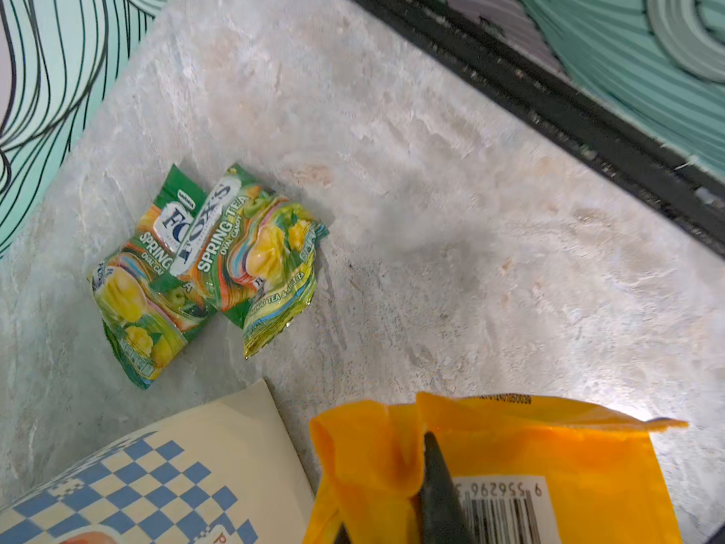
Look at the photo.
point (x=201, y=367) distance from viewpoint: 14.4 in.
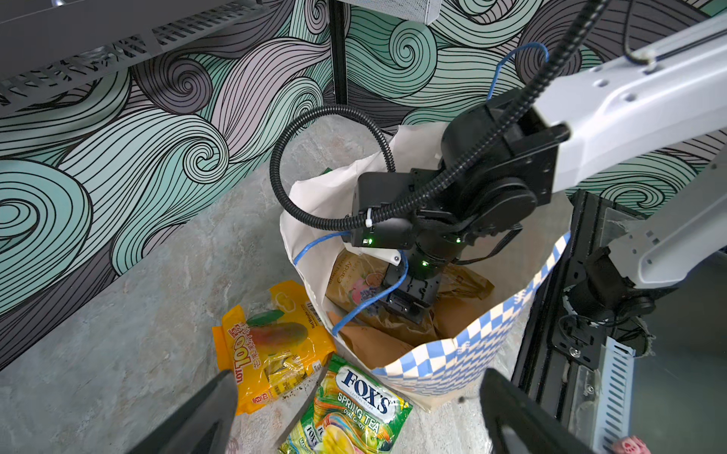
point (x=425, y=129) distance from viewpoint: 13.0 in.
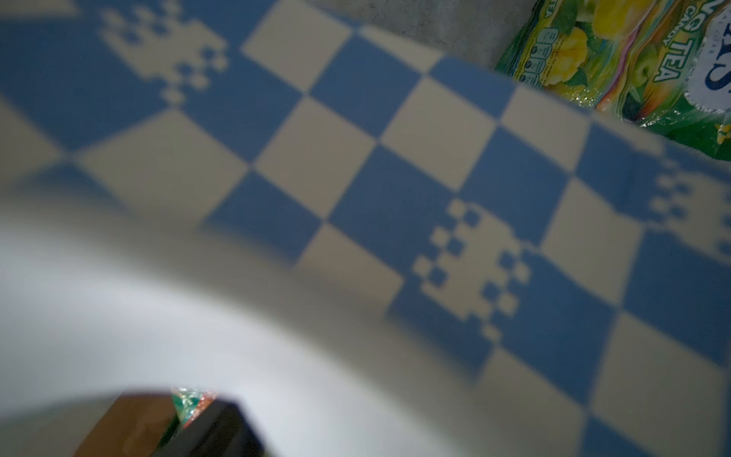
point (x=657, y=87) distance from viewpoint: 6.7 in.
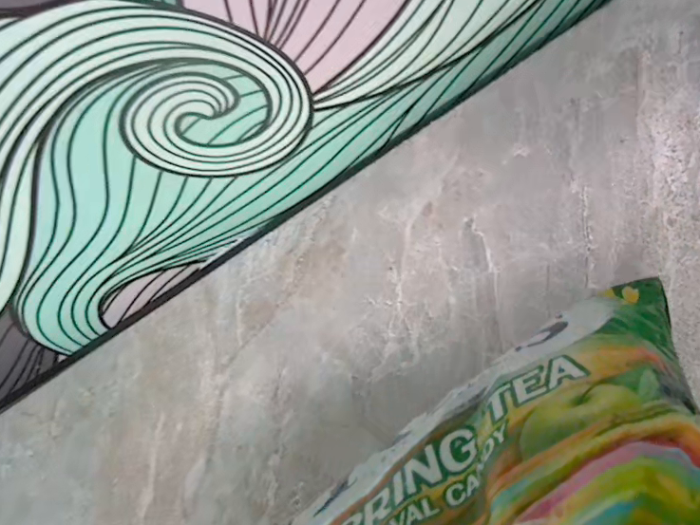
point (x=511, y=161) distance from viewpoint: 15.6 in.
